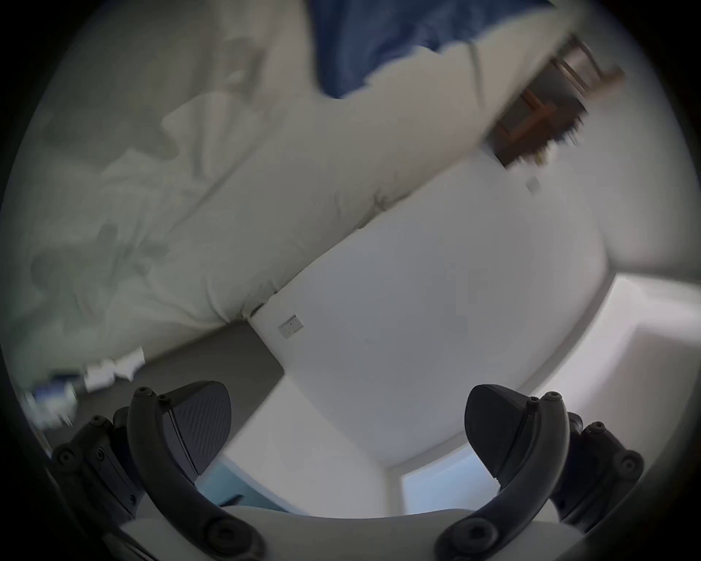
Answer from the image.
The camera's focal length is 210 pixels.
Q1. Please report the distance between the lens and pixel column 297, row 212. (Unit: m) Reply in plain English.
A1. Pixel column 297, row 212 has a depth from the camera of 0.636 m.

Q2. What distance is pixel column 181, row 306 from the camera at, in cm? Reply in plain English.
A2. Pixel column 181, row 306 is at a depth of 56.8 cm.

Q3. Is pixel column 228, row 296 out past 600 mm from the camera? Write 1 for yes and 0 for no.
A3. 1

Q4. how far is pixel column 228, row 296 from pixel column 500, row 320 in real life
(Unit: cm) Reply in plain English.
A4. Pixel column 500, row 320 and pixel column 228, row 296 sit about 172.0 cm from each other.

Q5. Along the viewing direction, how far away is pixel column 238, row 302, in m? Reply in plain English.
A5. Pixel column 238, row 302 is at a depth of 1.025 m.

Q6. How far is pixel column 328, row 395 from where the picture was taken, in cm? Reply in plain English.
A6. Pixel column 328, row 395 appears at a camera distance of 134.0 cm.

